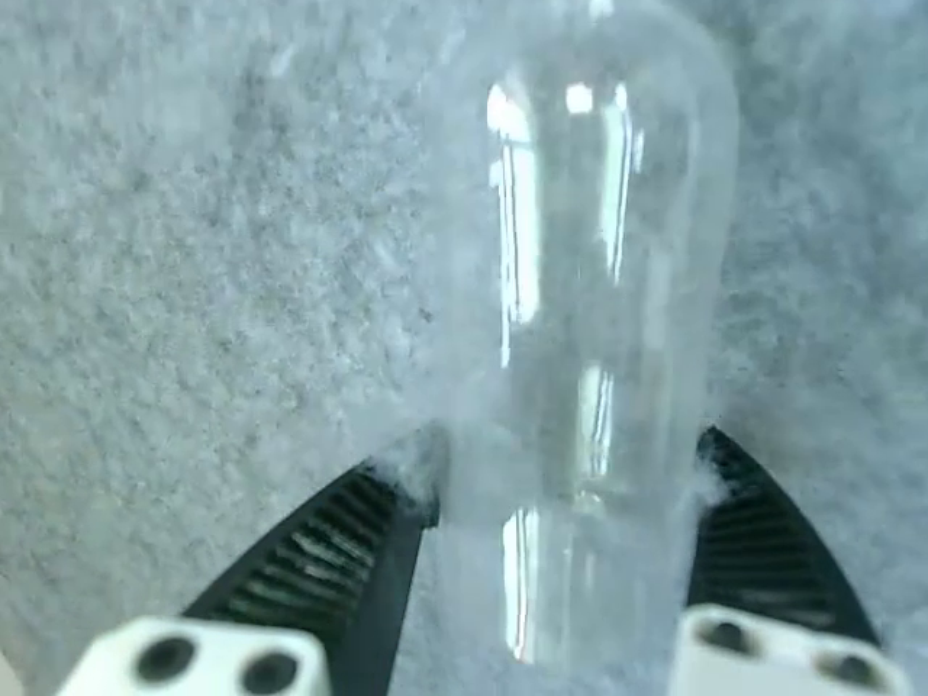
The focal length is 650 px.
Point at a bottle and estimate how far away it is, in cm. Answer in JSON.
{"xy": [585, 289], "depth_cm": 11.3}
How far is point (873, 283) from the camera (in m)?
0.103
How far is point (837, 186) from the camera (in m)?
0.100
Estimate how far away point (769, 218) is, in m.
0.105
